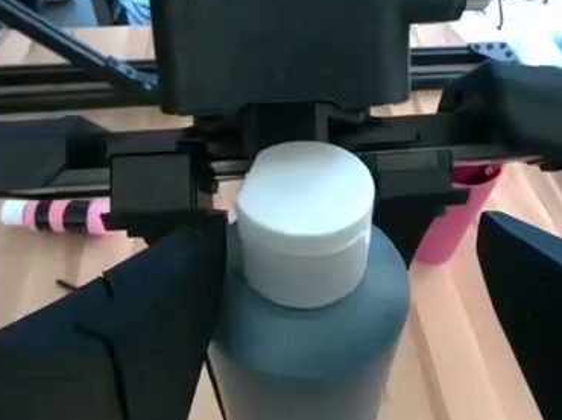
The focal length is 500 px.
1. Distance between the dark grey paint bottle @ column 296, row 338 and the white cap @ column 301, row 226 please
Answer in centimetres. Reply in plain English.
Roughly 2.5 cm.
2. depth of the dark grey paint bottle
Answer in centimetres. Reply in plain English.
I'd estimate 9.5 cm.
3. check: width of the white cap < 4 cm? (yes/no)
yes
4. How much distance separates the camera from the white cap, in centimetres? Reply in plain English.
Around 8.6 cm.
